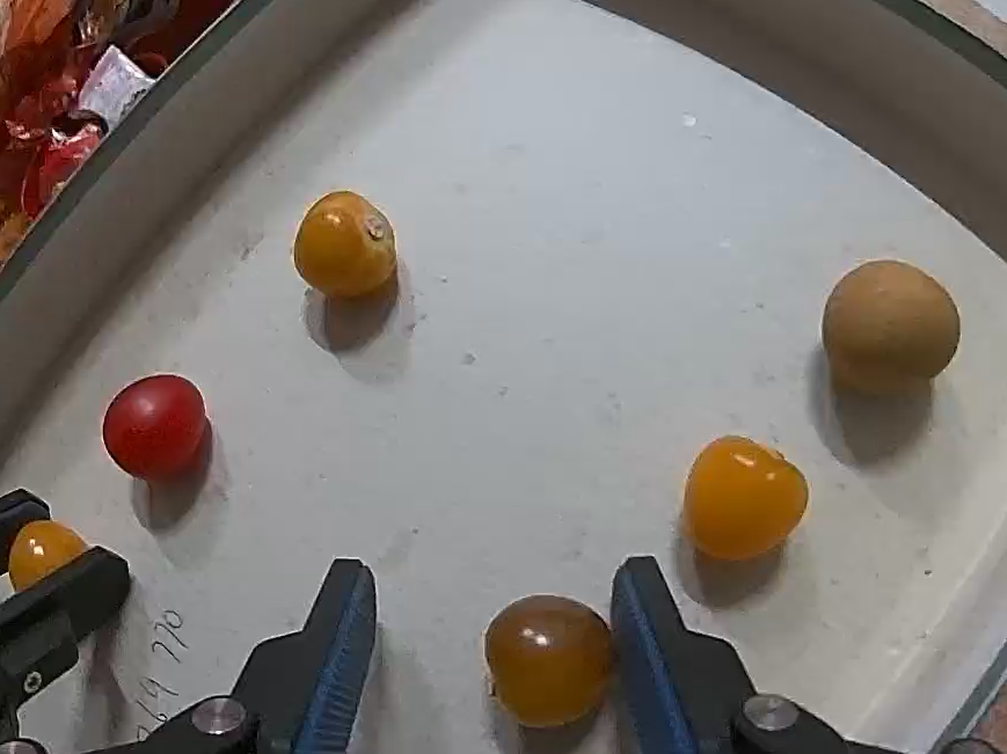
Of the pair the yellow fruit seen at 743,496 and the yellow tomato seen at 43,551, the one farther out is the yellow tomato.
Comparing the shallow white tray and the dark amber fruit seen at 548,658, the more distant object is the shallow white tray.
The estimated width of the orange fruit seen at 344,244 is 2.2 centimetres.
In this photo, of the brown round fruit seen at 890,326 and the red tomato seen at 155,423, the one closer to the camera is the brown round fruit.
The image puts the orange fruit seen at 344,244 at a depth of 13.9 centimetres.
The segment joining the shallow white tray seen at 739,37 and the brown round fruit seen at 890,326 has a length of 9.1 centimetres.
